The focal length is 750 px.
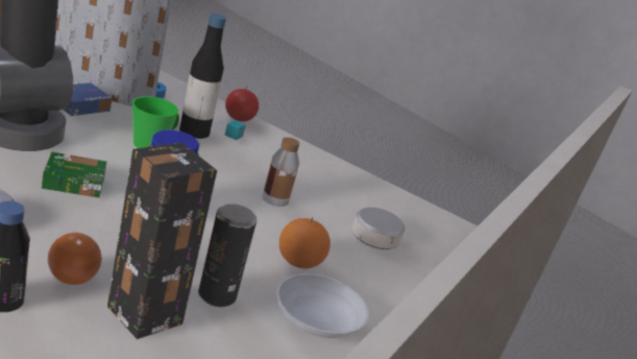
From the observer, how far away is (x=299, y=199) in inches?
52.03

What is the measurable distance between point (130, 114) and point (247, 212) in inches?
23.06

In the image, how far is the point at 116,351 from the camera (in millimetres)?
863

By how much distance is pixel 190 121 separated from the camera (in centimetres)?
141.7

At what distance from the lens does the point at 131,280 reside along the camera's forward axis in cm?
87.6

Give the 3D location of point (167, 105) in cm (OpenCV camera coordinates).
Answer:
(-27.4, -13.3, 135.6)

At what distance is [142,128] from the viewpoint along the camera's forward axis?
1304 millimetres

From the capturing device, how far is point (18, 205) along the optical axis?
84.1 cm

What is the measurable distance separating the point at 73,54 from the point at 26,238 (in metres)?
0.679

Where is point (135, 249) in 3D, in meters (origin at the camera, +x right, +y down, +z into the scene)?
(-0.213, 0.081, 0.861)

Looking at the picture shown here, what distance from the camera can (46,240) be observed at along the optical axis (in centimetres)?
101.7

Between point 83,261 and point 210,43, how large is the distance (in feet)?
1.883

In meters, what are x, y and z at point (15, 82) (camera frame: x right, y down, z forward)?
(-0.473, -0.150, 1.163)

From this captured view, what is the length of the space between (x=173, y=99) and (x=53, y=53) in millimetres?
377

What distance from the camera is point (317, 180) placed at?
1411 millimetres

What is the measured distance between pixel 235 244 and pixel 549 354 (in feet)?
5.194

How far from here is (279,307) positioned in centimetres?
102.5
